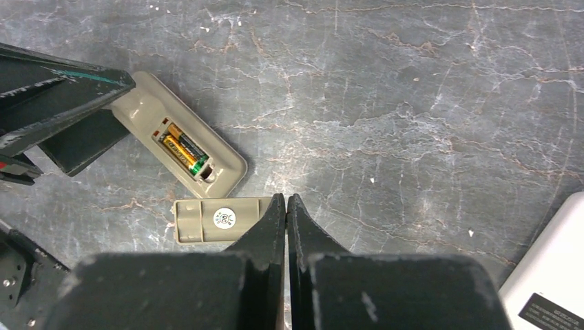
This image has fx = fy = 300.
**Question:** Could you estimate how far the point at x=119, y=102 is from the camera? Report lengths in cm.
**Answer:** 26.3 centimeters

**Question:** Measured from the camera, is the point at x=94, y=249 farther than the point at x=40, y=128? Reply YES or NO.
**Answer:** YES

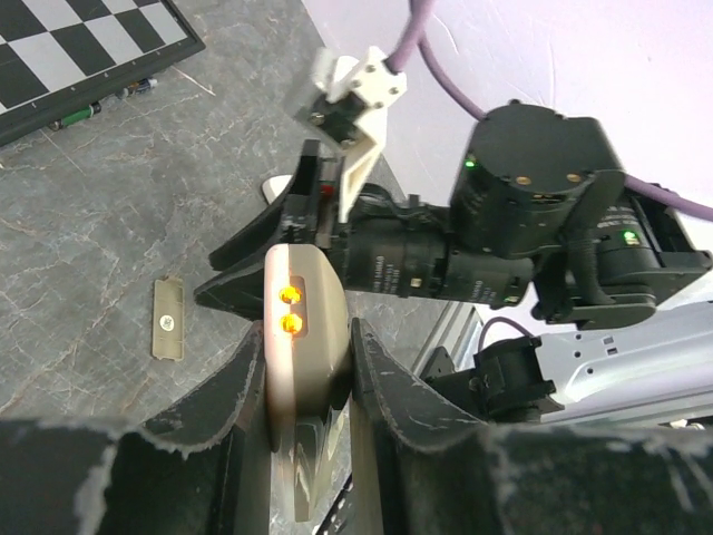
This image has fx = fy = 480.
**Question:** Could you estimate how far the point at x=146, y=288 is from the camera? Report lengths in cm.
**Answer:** 32.0 centimeters

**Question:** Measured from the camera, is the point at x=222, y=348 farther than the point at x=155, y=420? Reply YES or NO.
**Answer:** YES

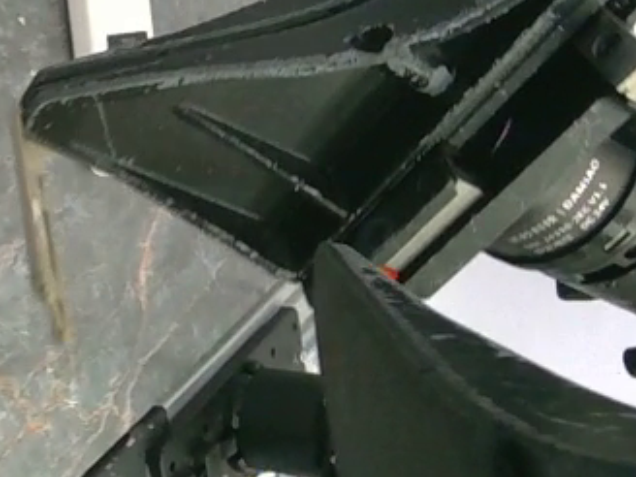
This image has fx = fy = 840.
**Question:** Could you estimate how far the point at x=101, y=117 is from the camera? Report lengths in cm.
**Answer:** 18.4 centimeters

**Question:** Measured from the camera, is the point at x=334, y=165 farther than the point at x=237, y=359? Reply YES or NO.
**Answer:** NO

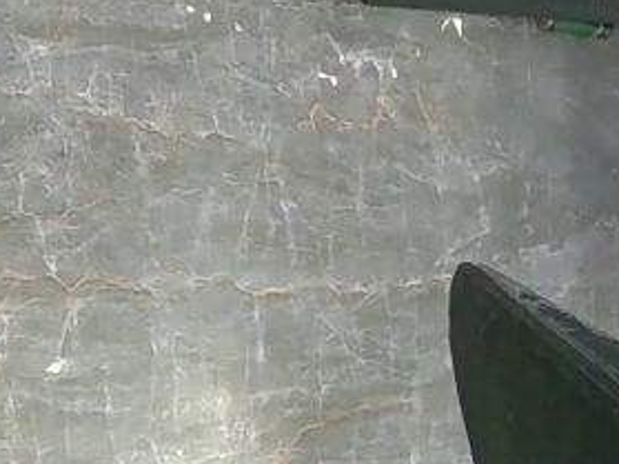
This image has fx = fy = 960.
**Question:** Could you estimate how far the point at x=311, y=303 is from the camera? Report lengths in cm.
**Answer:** 37.0 centimeters

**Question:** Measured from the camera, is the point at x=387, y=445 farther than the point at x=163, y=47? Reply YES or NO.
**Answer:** YES

